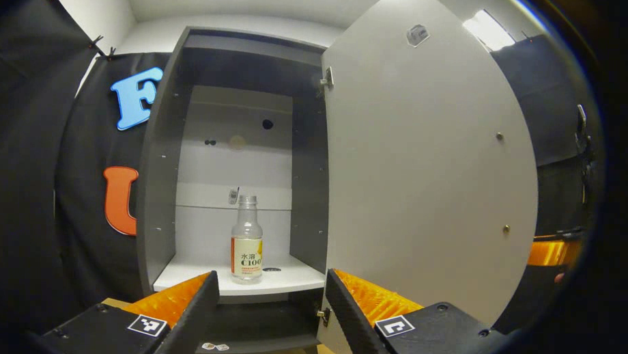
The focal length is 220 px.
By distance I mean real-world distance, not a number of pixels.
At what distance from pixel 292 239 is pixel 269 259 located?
0.10 m

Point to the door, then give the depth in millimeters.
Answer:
(424, 167), 236 millimeters

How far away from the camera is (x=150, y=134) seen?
27.2 cm

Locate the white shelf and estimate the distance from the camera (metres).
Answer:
(281, 281), 0.382 metres

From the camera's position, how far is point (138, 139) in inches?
24.57

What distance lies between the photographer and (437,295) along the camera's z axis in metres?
0.18

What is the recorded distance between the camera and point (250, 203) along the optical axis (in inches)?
15.34

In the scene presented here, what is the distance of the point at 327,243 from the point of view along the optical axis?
430mm

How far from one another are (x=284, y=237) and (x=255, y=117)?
0.43 meters

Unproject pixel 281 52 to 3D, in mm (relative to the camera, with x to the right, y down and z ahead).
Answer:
(-63, -325, 426)

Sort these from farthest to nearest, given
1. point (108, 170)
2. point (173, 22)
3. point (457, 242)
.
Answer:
point (173, 22)
point (108, 170)
point (457, 242)

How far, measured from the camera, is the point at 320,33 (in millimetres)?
1514

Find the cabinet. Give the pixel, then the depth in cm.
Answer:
(165, 154), 36.9 cm

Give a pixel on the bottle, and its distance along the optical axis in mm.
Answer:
(246,239), 362 mm

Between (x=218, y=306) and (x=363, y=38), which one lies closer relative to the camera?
(x=363, y=38)

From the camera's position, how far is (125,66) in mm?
601

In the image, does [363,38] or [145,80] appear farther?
[145,80]

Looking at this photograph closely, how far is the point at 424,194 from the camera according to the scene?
233mm

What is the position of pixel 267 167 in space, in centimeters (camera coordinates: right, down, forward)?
(-13.7, -3.3, 63.3)

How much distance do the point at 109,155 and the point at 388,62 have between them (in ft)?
3.08

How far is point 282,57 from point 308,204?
40.3cm
